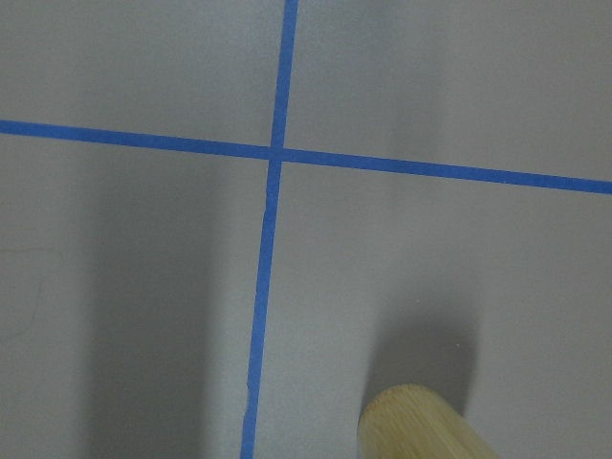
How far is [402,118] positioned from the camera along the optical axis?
13.54 inches

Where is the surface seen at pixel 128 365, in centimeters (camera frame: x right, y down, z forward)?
(-13.7, 10.6, 33.9)

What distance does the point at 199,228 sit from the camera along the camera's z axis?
0.339 meters

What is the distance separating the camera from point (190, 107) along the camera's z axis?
33.7 centimetres

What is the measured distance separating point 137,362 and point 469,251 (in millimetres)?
273

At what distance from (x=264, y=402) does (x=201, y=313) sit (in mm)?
85

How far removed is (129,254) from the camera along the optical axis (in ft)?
1.107

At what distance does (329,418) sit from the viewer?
34.7 centimetres

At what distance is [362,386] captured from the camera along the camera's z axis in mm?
348

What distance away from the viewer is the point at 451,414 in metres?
0.303

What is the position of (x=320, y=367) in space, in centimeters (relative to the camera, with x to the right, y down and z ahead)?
(1.1, 10.9, 34.6)

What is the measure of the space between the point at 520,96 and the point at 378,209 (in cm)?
14.4

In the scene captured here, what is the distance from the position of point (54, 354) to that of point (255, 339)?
0.502ft

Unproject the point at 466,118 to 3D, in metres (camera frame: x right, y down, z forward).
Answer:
(0.124, -0.086, 0.346)

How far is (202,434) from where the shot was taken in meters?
0.343

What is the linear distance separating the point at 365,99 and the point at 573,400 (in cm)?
29.3

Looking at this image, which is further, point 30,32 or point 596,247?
point 596,247

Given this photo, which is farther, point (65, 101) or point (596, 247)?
point (596, 247)

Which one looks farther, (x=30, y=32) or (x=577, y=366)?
(x=577, y=366)

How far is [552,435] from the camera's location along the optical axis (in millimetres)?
356
